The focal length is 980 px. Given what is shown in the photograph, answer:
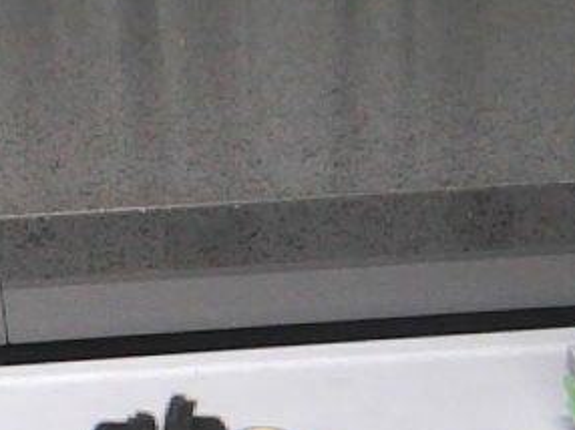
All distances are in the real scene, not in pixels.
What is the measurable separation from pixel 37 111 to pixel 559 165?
1.022ft

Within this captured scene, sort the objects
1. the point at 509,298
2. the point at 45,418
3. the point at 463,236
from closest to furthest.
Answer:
1. the point at 45,418
2. the point at 463,236
3. the point at 509,298

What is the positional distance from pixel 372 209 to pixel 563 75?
0.216 metres

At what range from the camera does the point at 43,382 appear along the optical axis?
1.712 ft

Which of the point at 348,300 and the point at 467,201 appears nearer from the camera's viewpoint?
the point at 467,201

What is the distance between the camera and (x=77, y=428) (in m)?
0.490

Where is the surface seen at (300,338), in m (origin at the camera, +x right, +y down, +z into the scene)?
(0.007, 0.071, 0.571)

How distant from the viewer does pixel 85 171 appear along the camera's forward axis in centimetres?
53.8

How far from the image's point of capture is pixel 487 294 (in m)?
0.568

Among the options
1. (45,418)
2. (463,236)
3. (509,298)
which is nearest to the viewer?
(45,418)

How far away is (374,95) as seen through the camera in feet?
2.098

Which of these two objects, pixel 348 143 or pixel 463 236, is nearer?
pixel 463 236

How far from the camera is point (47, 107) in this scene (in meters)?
0.625

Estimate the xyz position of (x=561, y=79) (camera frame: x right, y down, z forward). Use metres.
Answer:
(0.171, -0.085, 0.660)

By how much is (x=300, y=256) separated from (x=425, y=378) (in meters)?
0.093

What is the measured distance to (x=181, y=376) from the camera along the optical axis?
20.92 inches

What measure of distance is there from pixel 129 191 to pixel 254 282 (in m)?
0.087

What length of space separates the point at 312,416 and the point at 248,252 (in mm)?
91

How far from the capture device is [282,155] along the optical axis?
0.557 meters

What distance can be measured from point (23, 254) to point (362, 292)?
7.47 inches

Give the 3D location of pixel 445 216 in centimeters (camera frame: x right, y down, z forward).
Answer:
(8.0, 0.1, 52.6)

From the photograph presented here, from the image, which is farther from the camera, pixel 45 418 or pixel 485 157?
pixel 485 157

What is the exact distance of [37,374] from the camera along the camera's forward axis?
0.529 m
